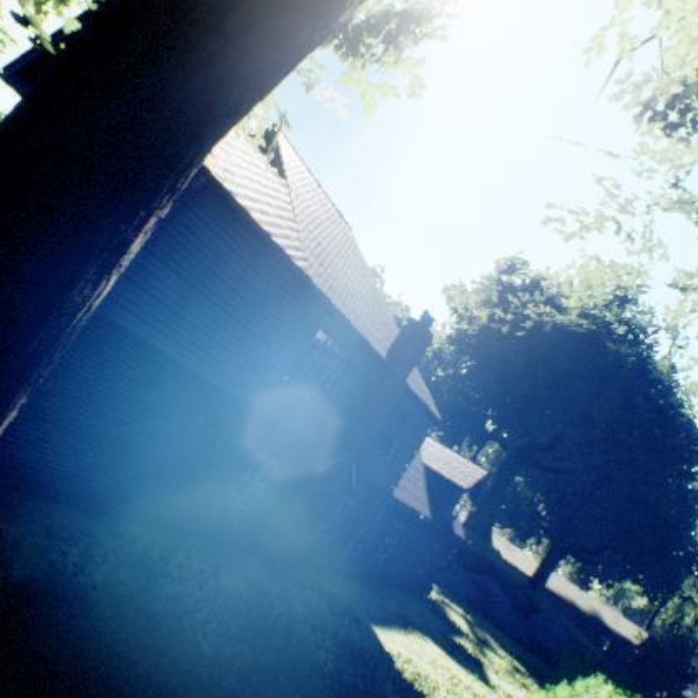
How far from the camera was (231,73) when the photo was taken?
1.32 meters

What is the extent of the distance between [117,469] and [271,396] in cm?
424

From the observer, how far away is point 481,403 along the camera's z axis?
169 ft

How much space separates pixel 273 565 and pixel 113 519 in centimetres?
567

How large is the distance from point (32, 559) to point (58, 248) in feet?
29.1

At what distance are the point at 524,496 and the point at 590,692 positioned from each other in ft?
172

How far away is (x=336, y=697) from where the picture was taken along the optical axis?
35.0 feet

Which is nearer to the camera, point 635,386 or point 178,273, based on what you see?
point 178,273

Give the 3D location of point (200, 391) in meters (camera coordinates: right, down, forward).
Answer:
(-3.50, 0.98, 12.38)

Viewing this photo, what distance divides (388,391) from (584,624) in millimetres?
65903

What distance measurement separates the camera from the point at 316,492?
53.8 feet

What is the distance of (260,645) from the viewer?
10612mm

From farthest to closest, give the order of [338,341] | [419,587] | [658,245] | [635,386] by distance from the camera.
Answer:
[635,386] > [419,587] > [338,341] > [658,245]

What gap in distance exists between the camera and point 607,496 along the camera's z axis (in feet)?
179

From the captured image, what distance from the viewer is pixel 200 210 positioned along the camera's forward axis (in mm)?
10618

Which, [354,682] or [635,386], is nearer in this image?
[354,682]

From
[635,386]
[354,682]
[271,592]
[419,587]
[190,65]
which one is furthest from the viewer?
[635,386]

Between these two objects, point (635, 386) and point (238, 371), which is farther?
point (635, 386)

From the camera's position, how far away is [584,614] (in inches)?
2677

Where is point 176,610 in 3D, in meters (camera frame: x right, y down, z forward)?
(-3.18, 4.81, 9.86)

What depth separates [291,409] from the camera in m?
15.0

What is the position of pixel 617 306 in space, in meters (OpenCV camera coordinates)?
(23.09, -3.71, 46.59)

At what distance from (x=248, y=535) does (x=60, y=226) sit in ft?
51.7
